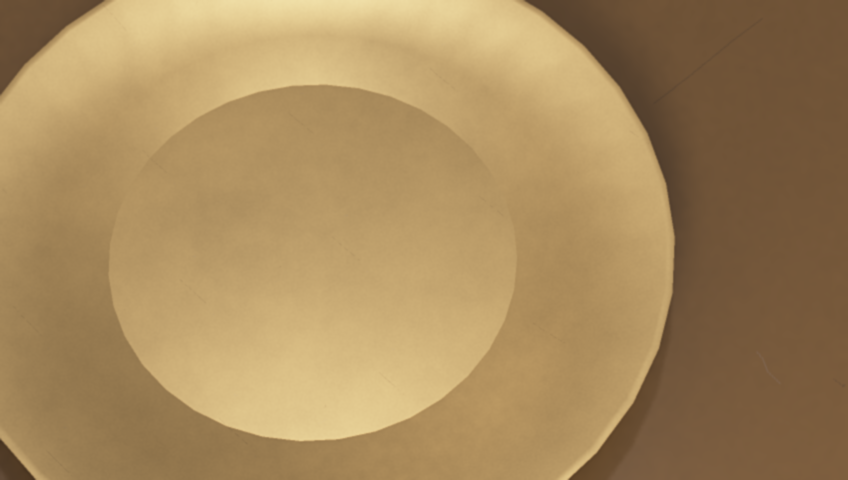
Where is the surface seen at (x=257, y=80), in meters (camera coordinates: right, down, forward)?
(-0.066, -0.063, 0.616)

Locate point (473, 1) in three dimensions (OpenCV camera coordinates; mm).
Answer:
(20, -95, 618)

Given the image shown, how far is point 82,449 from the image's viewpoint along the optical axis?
524mm

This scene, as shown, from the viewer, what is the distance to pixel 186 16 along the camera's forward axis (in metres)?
0.616

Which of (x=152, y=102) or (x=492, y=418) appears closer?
(x=492, y=418)

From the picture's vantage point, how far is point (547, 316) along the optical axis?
22.19 inches

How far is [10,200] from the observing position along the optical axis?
57.2 centimetres

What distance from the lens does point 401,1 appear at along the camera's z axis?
0.622 meters

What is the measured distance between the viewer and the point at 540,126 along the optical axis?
0.600 meters

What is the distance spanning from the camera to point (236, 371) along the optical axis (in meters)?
0.555

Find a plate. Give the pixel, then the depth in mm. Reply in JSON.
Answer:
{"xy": [323, 244], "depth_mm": 581}

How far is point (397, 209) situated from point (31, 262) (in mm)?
136

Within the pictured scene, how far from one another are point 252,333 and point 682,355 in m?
0.157

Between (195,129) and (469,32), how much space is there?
0.376 ft

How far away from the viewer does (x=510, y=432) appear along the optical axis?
0.535 meters

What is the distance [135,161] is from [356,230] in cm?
9.0

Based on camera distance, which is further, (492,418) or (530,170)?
(530,170)

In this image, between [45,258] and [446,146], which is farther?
[446,146]
